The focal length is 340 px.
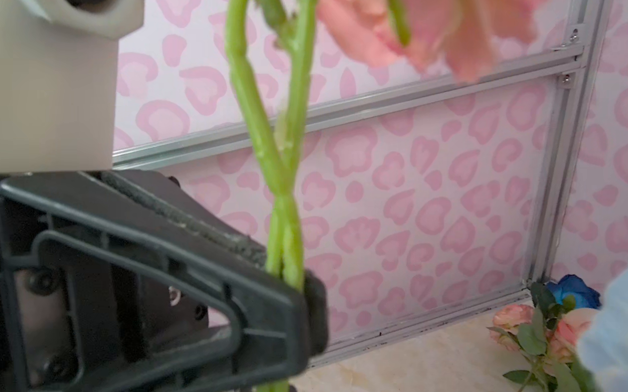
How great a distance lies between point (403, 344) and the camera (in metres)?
0.61

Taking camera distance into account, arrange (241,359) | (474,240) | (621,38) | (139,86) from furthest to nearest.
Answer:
(474,240) > (621,38) > (139,86) > (241,359)

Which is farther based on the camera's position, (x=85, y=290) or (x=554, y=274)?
(x=554, y=274)

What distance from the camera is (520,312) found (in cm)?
56.0

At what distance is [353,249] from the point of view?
632mm

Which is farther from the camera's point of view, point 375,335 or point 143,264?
point 375,335

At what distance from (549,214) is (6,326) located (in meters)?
0.82

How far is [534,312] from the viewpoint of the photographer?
1.763 feet

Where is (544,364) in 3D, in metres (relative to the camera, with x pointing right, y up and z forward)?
(0.325, -0.230, 0.525)

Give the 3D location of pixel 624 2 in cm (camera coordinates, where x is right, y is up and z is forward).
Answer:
(43.3, 25.7, 56.6)

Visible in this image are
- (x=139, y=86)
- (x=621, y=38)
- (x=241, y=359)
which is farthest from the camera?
(x=621, y=38)

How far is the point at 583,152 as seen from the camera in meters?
0.66

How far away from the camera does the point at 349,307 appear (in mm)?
676

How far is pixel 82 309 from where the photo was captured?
7.7cm

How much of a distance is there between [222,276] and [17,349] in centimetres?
6.0

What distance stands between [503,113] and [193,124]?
1.694ft

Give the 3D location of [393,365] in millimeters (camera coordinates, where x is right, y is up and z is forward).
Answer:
(129, -268, 572)

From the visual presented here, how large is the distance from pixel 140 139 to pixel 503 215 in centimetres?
67.1

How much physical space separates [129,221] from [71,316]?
35 millimetres

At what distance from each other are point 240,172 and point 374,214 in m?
0.25

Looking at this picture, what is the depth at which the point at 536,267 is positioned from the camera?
75.4 centimetres

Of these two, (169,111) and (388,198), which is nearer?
(169,111)

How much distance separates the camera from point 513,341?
568mm
